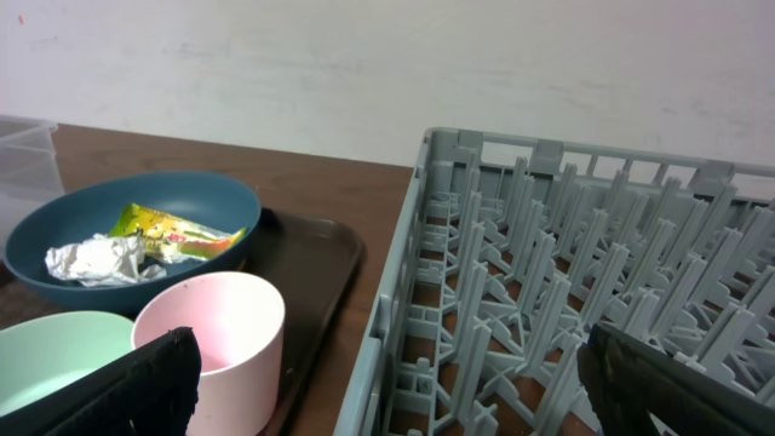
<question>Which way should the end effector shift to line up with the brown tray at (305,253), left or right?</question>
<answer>left</answer>
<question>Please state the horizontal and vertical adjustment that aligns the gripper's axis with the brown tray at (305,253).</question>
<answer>left by 8.4 cm, then down by 13.5 cm</answer>
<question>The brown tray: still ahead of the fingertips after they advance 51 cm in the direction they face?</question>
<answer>no</answer>
